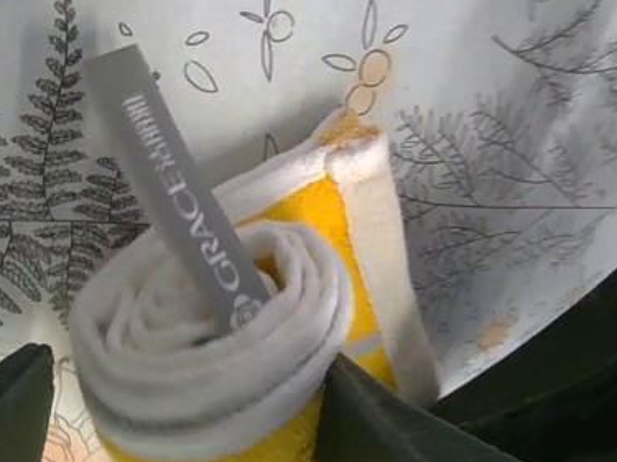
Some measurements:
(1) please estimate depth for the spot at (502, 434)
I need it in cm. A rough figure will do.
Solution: 19cm.
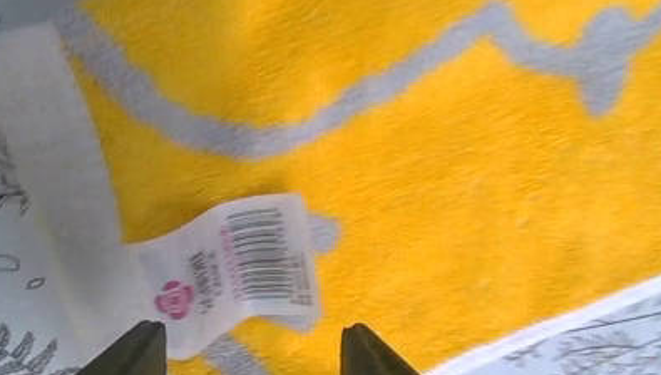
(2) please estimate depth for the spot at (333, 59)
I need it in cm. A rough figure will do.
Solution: 17cm.
